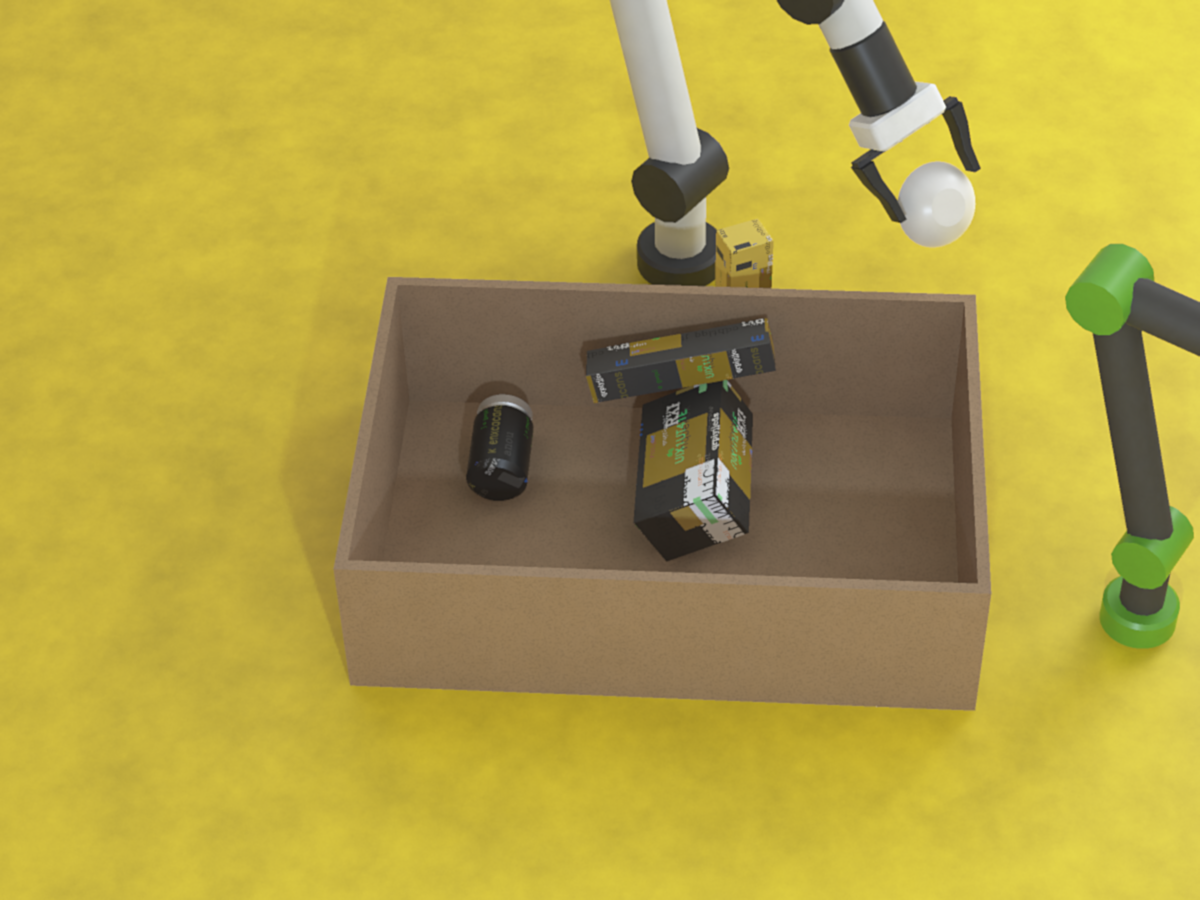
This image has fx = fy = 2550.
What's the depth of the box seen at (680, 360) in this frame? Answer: 8.5 feet
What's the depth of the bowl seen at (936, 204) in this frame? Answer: 8.3 feet
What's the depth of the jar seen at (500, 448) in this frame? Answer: 8.5 feet
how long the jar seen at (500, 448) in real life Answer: 0.4 feet
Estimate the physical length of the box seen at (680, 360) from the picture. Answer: 0.6 feet
